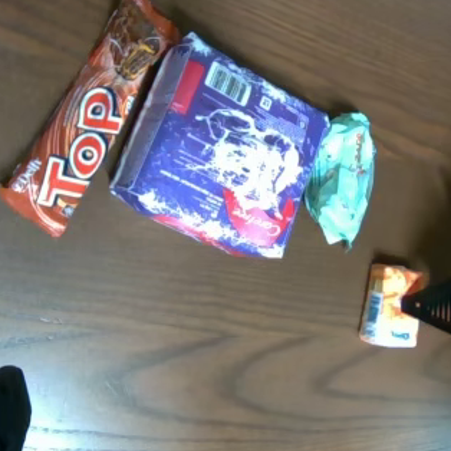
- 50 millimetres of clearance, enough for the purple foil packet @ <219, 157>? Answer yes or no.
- no
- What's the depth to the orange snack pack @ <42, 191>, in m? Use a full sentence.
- The orange snack pack @ <42, 191> sits 0.302 metres from the camera.
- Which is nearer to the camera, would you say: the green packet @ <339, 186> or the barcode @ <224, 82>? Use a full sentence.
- Between the green packet @ <339, 186> and the barcode @ <224, 82>, the lens is nearest to the barcode.
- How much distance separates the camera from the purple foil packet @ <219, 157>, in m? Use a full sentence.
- The camera sees the purple foil packet @ <219, 157> at a depth of 0.318 metres.
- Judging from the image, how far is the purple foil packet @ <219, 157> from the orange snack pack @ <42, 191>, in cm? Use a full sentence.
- The straight-line distance between the purple foil packet @ <219, 157> and the orange snack pack @ <42, 191> is 11.7 centimetres.
